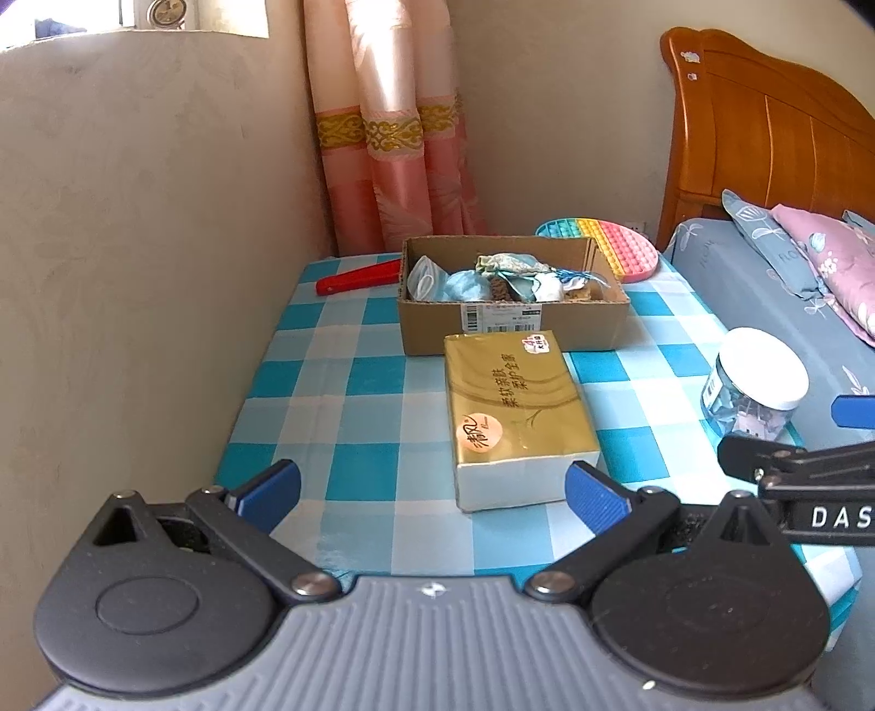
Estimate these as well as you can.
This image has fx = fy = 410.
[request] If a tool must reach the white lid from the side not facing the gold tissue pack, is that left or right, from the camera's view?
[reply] right
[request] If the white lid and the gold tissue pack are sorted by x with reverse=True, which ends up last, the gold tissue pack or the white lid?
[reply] the gold tissue pack
